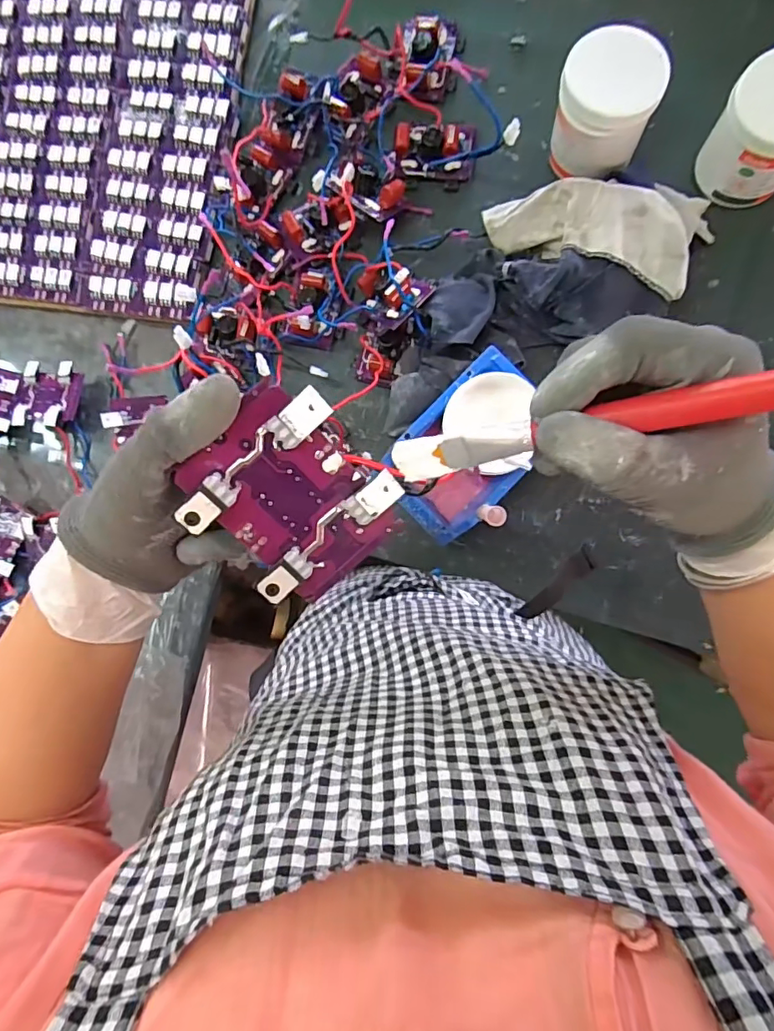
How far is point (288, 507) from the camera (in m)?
0.244
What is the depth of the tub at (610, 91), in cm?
54.6
